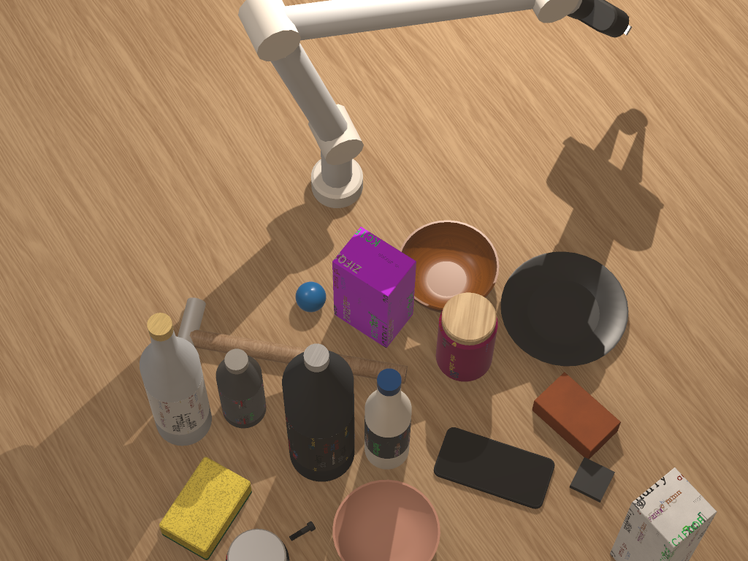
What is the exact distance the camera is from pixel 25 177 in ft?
7.95

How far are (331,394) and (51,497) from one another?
45.6cm

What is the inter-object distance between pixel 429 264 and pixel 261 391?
1.084 ft

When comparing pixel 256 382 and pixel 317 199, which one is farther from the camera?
pixel 317 199

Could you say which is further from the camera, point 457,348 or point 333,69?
point 333,69

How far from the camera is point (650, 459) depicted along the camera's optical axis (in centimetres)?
222.8

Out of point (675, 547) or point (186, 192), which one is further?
point (186, 192)

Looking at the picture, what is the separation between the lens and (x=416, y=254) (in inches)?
92.45

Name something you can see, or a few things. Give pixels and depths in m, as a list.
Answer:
- plate [564, 308]: 2.325 m
- bolt [303, 531]: 2.169 m

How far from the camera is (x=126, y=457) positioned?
2224 millimetres

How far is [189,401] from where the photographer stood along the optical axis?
2.11 metres

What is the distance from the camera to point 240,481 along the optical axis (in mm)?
2171

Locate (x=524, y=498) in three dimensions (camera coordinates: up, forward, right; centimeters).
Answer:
(-28.8, 219.3, 19.9)

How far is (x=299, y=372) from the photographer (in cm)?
198.3

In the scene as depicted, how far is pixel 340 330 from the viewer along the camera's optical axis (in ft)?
7.58

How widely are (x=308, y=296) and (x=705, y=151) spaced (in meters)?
0.64

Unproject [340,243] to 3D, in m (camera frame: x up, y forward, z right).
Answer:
(0.053, 2.374, -0.049)

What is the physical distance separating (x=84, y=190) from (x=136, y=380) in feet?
1.04
